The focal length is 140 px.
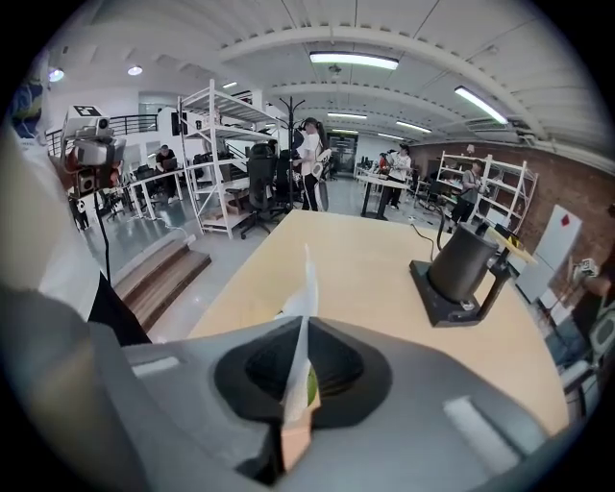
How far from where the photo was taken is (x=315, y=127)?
1.539 meters

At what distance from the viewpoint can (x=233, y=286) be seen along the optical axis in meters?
0.301

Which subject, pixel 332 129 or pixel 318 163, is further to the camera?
pixel 332 129

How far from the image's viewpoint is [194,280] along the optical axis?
1.222 metres

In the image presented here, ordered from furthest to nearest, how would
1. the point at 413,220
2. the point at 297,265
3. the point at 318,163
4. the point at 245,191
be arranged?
the point at 413,220, the point at 245,191, the point at 318,163, the point at 297,265

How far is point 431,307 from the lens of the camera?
0.237m

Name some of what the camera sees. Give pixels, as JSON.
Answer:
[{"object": "tissue", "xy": [307, 289]}]

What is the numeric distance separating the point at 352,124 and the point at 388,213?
4313 mm

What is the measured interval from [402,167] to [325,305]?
144.98 inches

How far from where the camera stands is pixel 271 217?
7.701 ft

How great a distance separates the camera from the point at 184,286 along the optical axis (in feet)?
3.600

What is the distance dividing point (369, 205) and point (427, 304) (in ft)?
12.069

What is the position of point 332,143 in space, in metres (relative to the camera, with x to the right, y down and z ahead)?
(0.950, -4.027, 5.022)

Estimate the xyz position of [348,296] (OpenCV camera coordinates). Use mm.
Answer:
(85, 111, 299)

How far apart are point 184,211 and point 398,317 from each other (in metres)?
3.884

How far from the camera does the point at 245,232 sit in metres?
1.892

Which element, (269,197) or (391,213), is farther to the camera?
(391,213)

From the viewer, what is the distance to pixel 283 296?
29.1 cm
